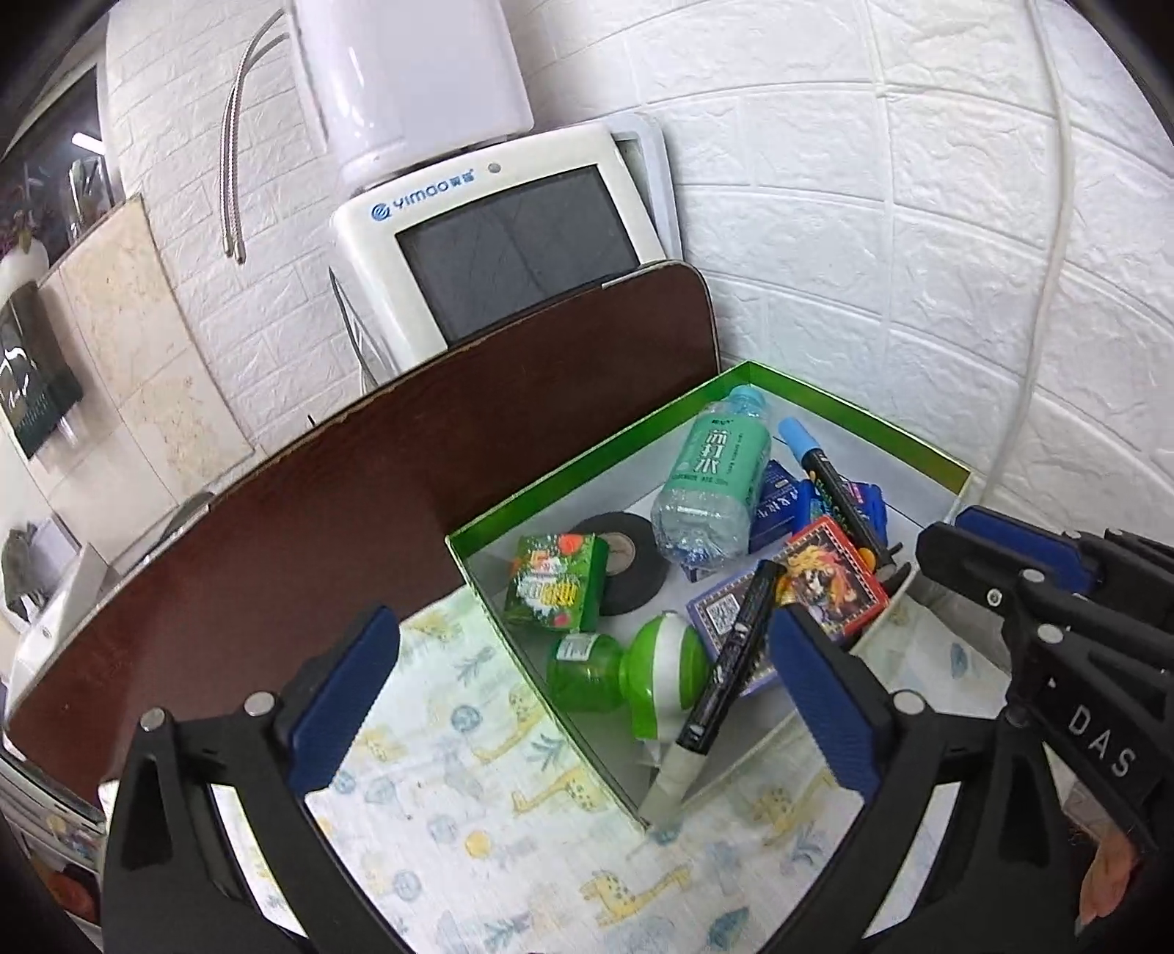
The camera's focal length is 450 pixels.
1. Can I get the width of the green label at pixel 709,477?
52 mm
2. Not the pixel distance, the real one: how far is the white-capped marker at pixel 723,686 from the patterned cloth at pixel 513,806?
137 mm
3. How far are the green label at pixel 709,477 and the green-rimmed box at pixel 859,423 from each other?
135 mm
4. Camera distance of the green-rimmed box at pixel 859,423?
281 mm
